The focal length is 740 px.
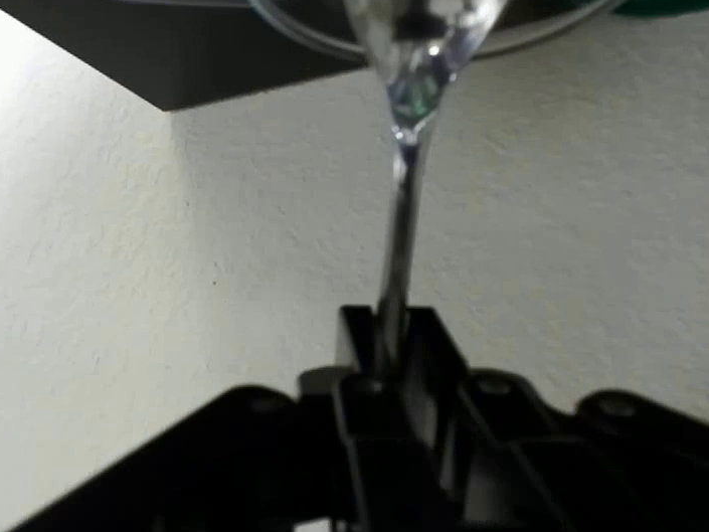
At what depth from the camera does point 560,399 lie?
1.048 ft

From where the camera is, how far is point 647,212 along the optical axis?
0.33m

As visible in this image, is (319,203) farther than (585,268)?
Yes

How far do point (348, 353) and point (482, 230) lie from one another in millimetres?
210

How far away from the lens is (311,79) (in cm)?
41.0

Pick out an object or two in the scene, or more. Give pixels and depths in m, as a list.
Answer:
- shiny silver metal spoon [435,0]: 0.150 m

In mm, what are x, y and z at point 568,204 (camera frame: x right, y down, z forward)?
(91, -27, 338)

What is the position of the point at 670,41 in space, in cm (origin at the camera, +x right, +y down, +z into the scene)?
(13.3, -9.6, 33.9)

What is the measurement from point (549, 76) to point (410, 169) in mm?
217

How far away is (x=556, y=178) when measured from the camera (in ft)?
1.13

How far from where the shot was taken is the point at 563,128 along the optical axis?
34.8 cm

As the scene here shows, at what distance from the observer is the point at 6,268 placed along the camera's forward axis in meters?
0.47

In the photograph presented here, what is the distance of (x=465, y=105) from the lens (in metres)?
0.37

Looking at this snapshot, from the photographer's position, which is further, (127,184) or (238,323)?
(127,184)

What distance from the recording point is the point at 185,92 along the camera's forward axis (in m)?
0.42

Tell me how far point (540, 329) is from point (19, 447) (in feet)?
1.03

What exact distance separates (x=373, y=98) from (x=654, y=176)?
0.14m

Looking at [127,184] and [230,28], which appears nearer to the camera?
[230,28]
